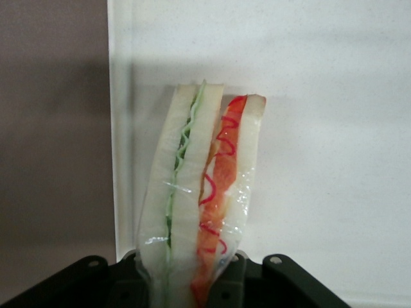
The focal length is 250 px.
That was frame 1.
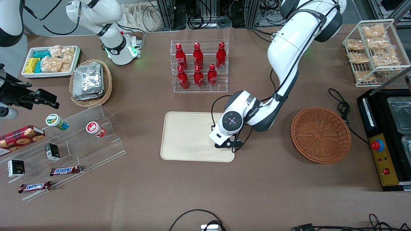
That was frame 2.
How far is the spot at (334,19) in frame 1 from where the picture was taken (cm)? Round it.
About 15 cm from the camera.
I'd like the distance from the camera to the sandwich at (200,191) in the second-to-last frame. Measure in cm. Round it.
Close to 12 cm.
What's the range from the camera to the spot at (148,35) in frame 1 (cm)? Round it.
I'd say 15 cm.
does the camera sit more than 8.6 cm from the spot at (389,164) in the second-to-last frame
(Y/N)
Y
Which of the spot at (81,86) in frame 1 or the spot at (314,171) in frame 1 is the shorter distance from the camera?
The spot at (81,86) in frame 1, it seems.
